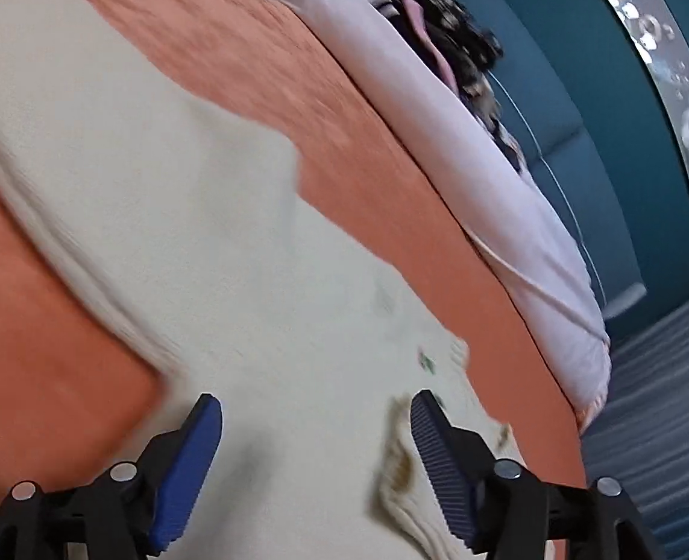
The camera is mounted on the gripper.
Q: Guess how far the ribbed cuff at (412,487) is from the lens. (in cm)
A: 19.0 cm
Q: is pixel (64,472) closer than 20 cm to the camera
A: Yes
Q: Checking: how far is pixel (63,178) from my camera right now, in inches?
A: 4.1 in
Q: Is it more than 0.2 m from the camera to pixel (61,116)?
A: No
